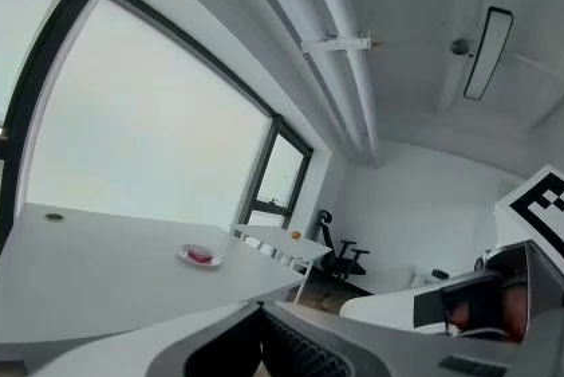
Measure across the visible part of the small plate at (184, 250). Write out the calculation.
Physical span ≈ 13.9 cm
Edge pixels: (177, 249), (220, 262)
Span in pixels = √((220 - 177)² + (262 - 249)²) = 45 px
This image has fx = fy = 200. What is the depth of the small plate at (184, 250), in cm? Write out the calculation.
Depth = focal length × physical span / span in pixels = 200 × 13.9 / 45 = 61.8 cm
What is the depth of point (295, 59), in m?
1.22
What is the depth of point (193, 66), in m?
1.06
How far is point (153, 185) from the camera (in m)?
1.11
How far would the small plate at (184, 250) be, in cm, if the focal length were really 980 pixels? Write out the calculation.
Depth = focal length × physical span / span in pixels = 980 × 13.9 / 45 = 302.7 cm
